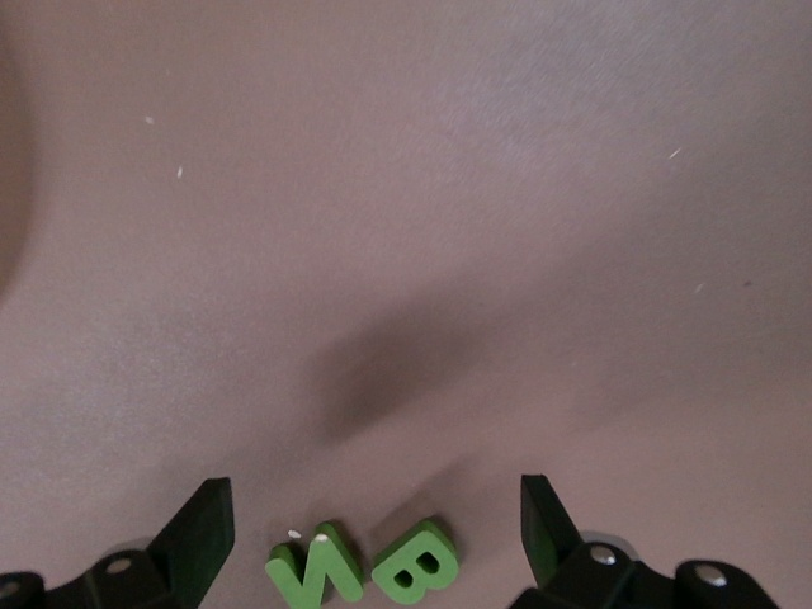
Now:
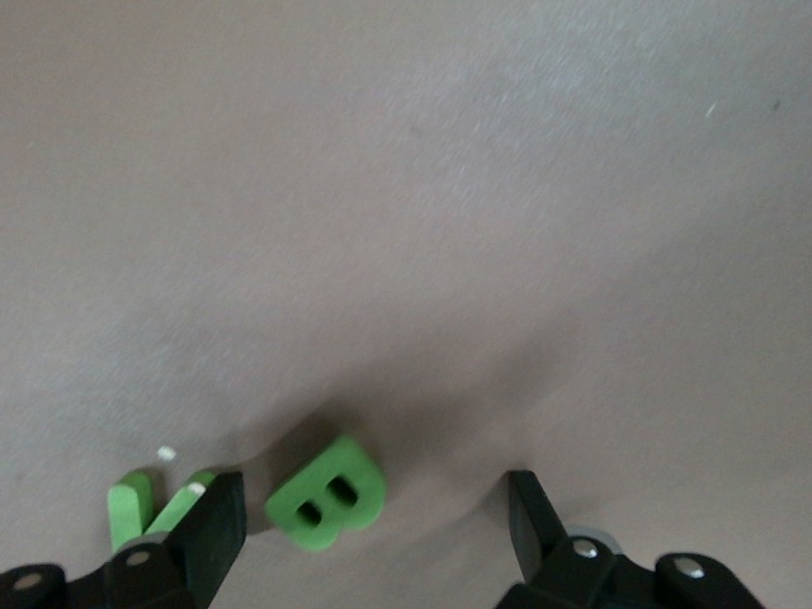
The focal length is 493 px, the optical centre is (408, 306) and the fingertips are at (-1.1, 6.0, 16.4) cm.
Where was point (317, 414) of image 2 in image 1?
[407, 505]
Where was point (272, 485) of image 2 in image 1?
[375, 558]
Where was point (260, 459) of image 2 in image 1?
[365, 538]
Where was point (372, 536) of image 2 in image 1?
[446, 590]
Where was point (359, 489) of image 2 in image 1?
[440, 561]
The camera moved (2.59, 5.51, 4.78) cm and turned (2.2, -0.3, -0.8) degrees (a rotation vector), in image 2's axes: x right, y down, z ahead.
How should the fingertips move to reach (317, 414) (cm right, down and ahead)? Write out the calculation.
Same point in image 1: (407, 505)
Lens distortion: small
With the camera's turn undone = (407, 505) rotated by (-2.2, 0.3, 0.8) degrees = (407, 527)
Shift in y = 527 - 414 = 113 px
Pixels from centre = 527 - 306 = 221 px
Depth = (focal length · move down - pixels from centre · move ahead) / shift = (493 · 5.51 - 221 · 4.78) / 113 = (2716.43 - 1056.38) / 113 = 1660.05 / 113 = 14.7 cm
Right of the camera = (x - centre x) · depth / focal length = (317 - 408) · 14.7 / 493 = -2.7 cm
Down from the camera = (y - centre y) · depth / focal length = (414 - 306) · 14.7 / 493 = 3.2 cm
From the fingertips = (right, down, depth) - fingertips = (-2.7, 3.2, 14.7) - (-1.1, 6.0, 16.4) = (-1.6, -2.8, -1.7) cm
Between the fingers? no
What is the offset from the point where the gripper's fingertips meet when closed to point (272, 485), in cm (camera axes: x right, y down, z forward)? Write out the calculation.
Same point in image 1: (375, 558)
Lens distortion: small
With the camera's turn undone = (375, 558) rotated by (-2.2, 0.3, 0.8) degrees = (373, 582)
Shift in x = 373 - 272 = 101 px
Pixels from centre = 373 - 408 = -35 px
Depth = (focal length · move right - pixels from centre · move ahead) / shift = (493 · 2.59 - (-35) · 4.78) / 101 = (1276.87 - (-167.3)) / 101 = 1444.17 / 101 = 14.3 cm
Right of the camera = (x - centre x) · depth / focal length = (272 - 408) · 14.3 / 493 = -3.9 cm
Down from the camera = (y - centre y) · depth / focal length = (485 - 306) · 14.3 / 493 = 5.2 cm
From the fingertips = (right, down, depth) - fingertips = (-3.9, 5.2, 14.3) - (-1.1, 6.0, 16.4) = (-2.8, -0.8, -2.1) cm
Between the fingers? maybe
